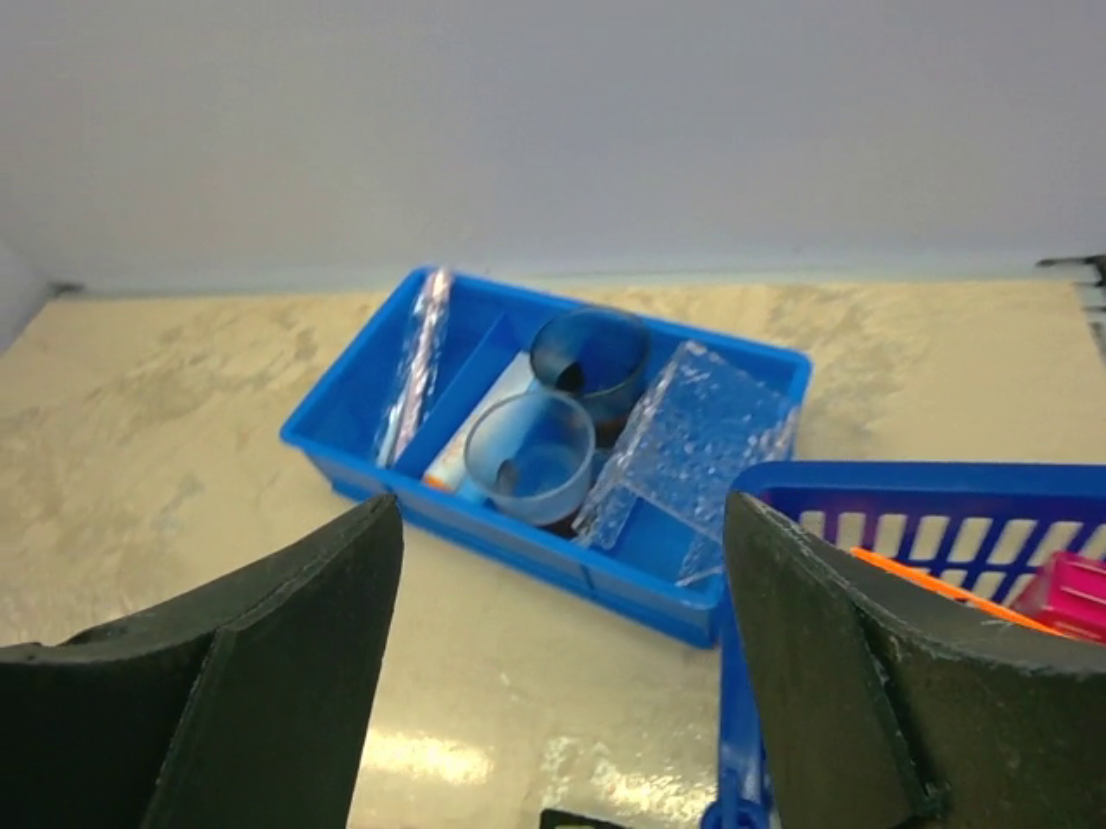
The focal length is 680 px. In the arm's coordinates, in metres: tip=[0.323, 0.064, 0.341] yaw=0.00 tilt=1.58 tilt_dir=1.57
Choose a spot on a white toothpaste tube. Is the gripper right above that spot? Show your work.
White toothpaste tube: at (443, 474)
Spot straight below the gripper: (672, 807)
Offset right in the picture ≈ -0.149 m
Offset up in the picture ≈ 0.224 m
Picture right, in the arm's axes = (cos(yaw), sin(yaw)) = (cos(0.00), sin(0.00)) = (1.000, 0.000)
Picture up, in the arm's axes = (-sin(yaw), cos(yaw)) = (0.000, 1.000)
Move = offset right × picture right + offset up × picture up = -0.149 × (1.000, 0.000) + 0.224 × (0.000, 1.000) = (-0.149, 0.224) m
New position = tip + move = (0.323, 0.064) + (-0.149, 0.224) = (0.174, 0.288) m
Length of the move = √((-0.149)² + 0.224²) = 0.269 m
Lined up (within 0.02 m)? 0.269 ≥ 0.02, so no
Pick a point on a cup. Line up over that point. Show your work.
Cup: at (531, 444)
Spot straight below the gripper: (672, 807)
Offset right in the picture ≈ -0.073 m
Offset up in the picture ≈ 0.219 m
Picture right, in the arm's axes = (cos(yaw), sin(yaw)) = (cos(0.00), sin(0.00)) = (1.000, 0.000)
Picture up, in the arm's axes = (-sin(yaw), cos(yaw)) = (0.000, 1.000)
Move = offset right × picture right + offset up × picture up = -0.073 × (1.000, 0.000) + 0.219 × (0.000, 1.000) = (-0.073, 0.219) m
New position = tip + move = (0.323, 0.064) + (-0.073, 0.219) = (0.250, 0.283) m
Length of the move = √((-0.073)² + 0.219²) = 0.231 m
Already lined up (within 0.02 m)? 0.231 ≥ 0.02, so no
